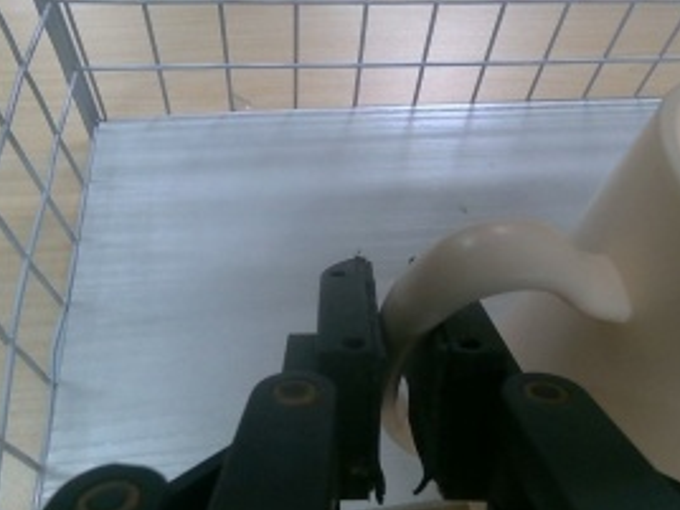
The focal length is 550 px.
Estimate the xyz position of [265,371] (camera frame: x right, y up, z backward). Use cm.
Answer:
(-2.2, -3.4, -15.9)

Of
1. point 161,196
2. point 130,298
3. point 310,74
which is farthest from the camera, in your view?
point 310,74

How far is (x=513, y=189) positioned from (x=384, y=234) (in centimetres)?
5.5

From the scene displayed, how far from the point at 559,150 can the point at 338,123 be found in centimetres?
8.9

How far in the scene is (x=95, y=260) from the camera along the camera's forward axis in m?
0.177

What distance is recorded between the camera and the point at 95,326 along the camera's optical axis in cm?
16.3

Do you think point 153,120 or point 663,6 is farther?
point 663,6

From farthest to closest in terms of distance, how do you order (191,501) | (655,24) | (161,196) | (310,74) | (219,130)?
(655,24) > (310,74) > (219,130) > (161,196) > (191,501)

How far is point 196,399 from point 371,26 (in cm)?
21.4

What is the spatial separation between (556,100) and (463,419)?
20.1 centimetres

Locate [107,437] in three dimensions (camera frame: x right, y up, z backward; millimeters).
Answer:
(-62, -49, -144)

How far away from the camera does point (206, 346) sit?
0.162m

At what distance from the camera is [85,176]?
21.4cm

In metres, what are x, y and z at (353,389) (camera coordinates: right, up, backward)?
(0.002, -0.019, -0.078)

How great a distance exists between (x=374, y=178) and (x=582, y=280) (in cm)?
12.8

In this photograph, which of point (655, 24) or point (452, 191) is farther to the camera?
point (655, 24)

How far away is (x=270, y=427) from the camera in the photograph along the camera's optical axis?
0.064m

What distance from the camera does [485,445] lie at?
7.8 cm

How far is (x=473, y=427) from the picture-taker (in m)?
0.078

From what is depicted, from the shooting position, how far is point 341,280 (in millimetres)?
101

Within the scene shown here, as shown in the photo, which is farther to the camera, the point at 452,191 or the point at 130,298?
the point at 452,191

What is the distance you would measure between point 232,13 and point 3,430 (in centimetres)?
23.1

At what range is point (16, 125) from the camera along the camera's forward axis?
232mm
